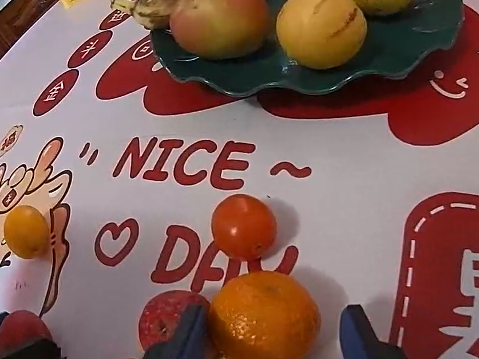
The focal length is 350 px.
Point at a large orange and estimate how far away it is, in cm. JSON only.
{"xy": [264, 319], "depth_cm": 11.5}
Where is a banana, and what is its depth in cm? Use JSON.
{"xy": [153, 12], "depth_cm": 22.0}
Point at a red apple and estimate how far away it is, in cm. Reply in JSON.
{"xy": [222, 20], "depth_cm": 18.4}
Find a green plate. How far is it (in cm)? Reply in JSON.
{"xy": [398, 43], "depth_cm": 19.7}
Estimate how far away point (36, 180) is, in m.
0.22
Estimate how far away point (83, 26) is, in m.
0.35
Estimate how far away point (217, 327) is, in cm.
12.1
